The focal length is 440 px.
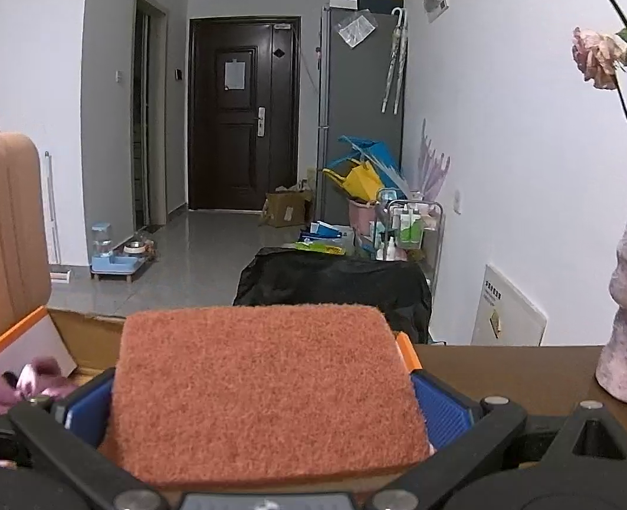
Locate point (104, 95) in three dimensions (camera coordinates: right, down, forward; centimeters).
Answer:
(-137.6, -108.9, 256.9)

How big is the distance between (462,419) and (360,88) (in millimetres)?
2854

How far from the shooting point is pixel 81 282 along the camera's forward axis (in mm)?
2607

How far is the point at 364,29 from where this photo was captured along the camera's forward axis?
2.58 m

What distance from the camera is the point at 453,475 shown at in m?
0.06

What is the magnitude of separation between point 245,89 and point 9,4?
2648 mm

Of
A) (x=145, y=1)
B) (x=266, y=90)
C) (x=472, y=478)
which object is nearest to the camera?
(x=472, y=478)

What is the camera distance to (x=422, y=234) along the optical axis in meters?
1.79

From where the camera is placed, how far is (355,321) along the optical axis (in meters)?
0.15

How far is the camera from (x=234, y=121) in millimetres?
4442

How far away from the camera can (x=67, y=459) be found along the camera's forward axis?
6.0 centimetres

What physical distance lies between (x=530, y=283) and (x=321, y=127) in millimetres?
2008

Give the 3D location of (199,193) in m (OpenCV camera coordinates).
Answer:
(-1.241, -0.680, 4.665)

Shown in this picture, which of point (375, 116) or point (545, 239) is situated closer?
point (545, 239)

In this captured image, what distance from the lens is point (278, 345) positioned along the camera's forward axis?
0.439ft

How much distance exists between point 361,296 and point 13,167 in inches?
34.65

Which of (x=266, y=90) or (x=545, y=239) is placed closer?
(x=545, y=239)

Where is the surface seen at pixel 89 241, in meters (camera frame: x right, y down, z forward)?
(-1.462, -0.096, 2.618)

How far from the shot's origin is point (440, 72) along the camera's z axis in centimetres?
190.4

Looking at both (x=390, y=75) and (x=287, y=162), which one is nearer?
(x=390, y=75)

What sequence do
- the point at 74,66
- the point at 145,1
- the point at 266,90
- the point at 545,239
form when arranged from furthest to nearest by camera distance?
the point at 266,90 → the point at 145,1 → the point at 74,66 → the point at 545,239

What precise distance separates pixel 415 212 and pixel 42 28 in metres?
2.45

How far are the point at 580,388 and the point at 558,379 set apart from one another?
28 millimetres
